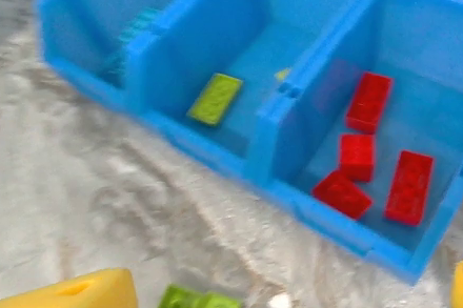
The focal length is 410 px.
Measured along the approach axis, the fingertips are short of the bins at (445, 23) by 13 in.
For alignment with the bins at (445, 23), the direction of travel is right.
